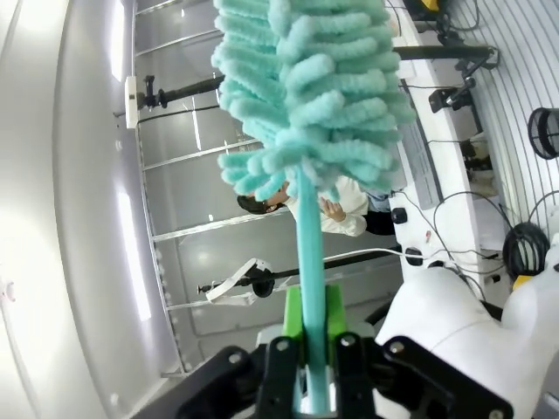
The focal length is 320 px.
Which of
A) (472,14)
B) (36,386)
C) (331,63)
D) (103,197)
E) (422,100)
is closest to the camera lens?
(331,63)

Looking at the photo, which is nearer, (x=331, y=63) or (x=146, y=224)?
(x=331, y=63)

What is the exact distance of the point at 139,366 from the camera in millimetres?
2001

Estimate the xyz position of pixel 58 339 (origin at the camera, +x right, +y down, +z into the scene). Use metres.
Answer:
(-1.154, 0.657, 1.357)

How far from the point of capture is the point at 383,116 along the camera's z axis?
0.109 meters

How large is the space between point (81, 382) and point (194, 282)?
1.252 meters

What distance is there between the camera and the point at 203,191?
2.495 m

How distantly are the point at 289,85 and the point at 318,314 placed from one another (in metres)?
0.087

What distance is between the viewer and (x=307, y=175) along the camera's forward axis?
116 mm

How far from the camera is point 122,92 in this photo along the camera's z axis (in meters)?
2.394

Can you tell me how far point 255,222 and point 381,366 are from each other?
239.3cm

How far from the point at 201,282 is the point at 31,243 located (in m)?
1.412

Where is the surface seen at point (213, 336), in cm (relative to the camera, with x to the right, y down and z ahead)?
(-48.5, 98.4, 247.6)

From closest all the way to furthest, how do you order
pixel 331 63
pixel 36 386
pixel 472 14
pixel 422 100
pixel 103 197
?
pixel 331 63 → pixel 472 14 → pixel 422 100 → pixel 36 386 → pixel 103 197

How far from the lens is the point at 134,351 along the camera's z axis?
200.6 centimetres

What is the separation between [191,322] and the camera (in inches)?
98.12

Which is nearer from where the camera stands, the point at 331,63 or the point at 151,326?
the point at 331,63

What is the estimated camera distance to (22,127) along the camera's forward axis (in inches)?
52.29

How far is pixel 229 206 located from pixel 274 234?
0.420m

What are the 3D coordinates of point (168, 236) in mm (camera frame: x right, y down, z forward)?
(-850, 150, 2498)

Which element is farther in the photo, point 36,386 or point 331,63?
point 36,386

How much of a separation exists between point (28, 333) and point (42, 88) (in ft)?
4.686

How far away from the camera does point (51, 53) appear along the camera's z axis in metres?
1.540
